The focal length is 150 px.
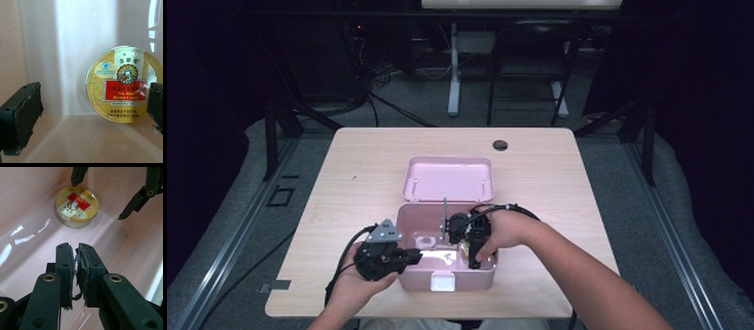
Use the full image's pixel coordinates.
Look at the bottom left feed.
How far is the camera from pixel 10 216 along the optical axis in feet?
0.646

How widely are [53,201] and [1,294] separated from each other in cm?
16.9

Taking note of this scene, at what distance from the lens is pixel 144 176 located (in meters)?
0.194

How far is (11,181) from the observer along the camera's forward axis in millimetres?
160

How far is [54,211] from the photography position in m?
0.242

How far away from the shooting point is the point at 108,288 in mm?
66

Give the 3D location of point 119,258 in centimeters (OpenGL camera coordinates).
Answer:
(5.6, -1.6, -23.5)

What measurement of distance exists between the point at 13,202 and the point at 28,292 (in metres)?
0.119

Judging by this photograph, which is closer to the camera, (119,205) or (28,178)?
(28,178)

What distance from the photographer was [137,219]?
239mm

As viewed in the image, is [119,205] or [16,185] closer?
[16,185]

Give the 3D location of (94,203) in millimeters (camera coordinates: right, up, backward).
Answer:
(20, 72, -241)

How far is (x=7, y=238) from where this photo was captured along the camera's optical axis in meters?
0.199

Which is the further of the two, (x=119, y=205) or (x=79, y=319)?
(x=119, y=205)

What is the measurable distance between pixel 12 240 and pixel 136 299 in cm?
18.7

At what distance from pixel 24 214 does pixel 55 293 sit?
19.2cm

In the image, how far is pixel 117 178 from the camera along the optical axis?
21.7 cm

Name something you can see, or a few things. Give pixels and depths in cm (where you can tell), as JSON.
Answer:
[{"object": "round gold tin", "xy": [77, 205], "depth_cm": 23.0}, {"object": "clear glossy liner", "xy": [12, 244]}]
